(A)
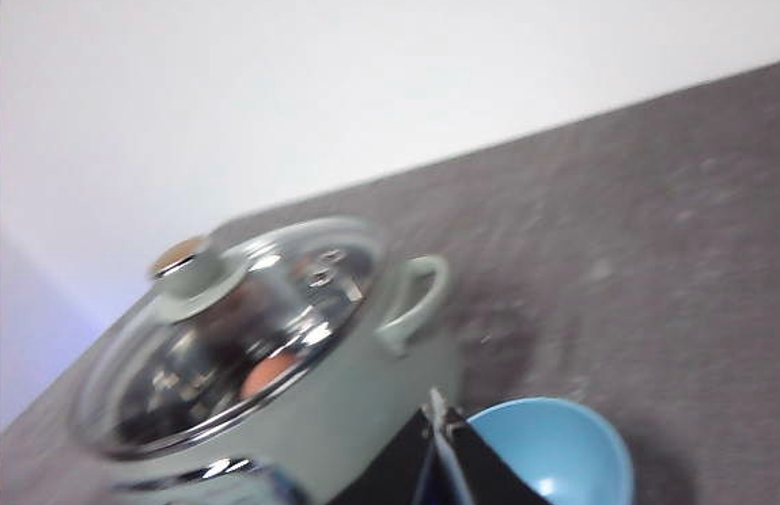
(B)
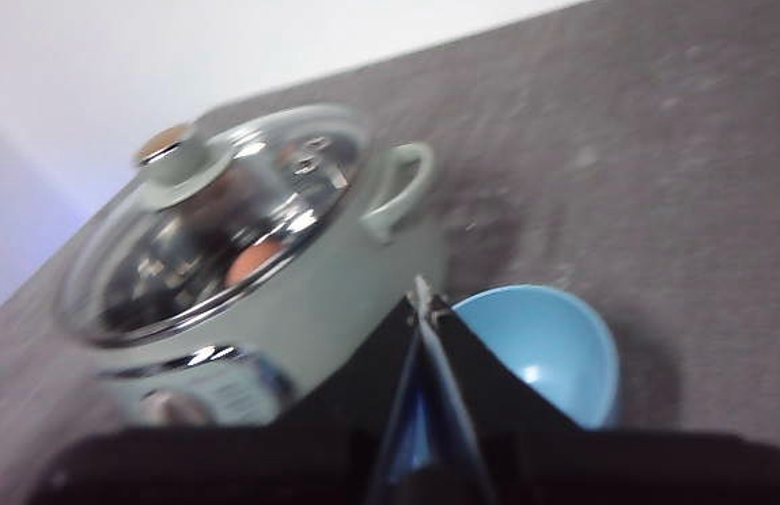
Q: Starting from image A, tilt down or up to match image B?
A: Down.
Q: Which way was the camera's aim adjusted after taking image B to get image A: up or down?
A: Up.
